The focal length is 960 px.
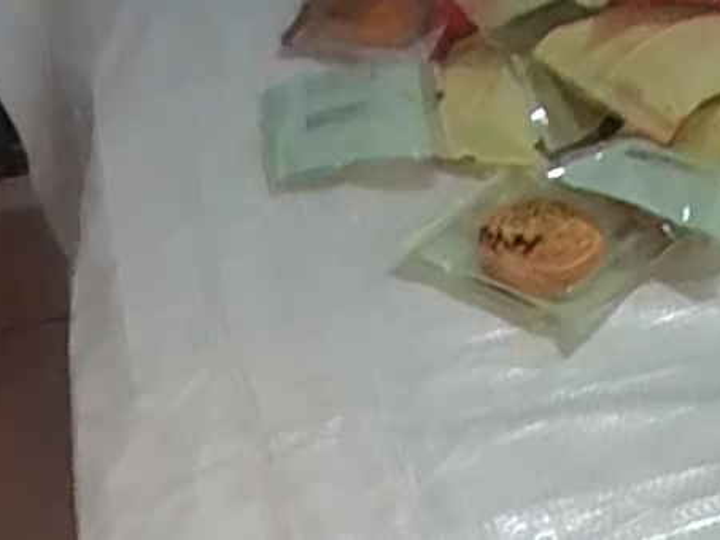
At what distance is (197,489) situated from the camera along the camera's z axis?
0.47m

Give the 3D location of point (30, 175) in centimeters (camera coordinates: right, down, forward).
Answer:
(-55.0, -15.8, 159.5)

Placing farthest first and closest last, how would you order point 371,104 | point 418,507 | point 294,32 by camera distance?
point 294,32 → point 371,104 → point 418,507

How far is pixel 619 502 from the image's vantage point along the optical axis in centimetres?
45.1

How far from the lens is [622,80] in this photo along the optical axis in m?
0.57

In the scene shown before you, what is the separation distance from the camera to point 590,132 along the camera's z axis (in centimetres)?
58.8

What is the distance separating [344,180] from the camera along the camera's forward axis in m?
0.61

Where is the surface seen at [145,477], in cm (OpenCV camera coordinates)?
(-10.8, 10.4, 48.0)

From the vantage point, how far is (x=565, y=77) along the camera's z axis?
0.59 metres

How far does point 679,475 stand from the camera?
1.504ft

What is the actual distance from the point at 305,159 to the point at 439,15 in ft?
0.49

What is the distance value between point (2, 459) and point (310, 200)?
2.617 feet

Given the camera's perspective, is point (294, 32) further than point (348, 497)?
Yes

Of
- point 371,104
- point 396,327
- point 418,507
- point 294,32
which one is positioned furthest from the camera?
point 294,32

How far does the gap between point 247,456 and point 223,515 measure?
0.03 metres

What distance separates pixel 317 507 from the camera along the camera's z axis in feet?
1.51

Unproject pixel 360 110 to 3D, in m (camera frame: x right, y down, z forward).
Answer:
(0.000, -0.101, 0.607)

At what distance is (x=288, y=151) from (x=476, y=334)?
17.6 centimetres

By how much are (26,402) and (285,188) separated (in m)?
0.79

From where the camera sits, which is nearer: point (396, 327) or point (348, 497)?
point (348, 497)

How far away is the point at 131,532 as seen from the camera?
18.10 inches

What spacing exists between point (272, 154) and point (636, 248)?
0.24 metres
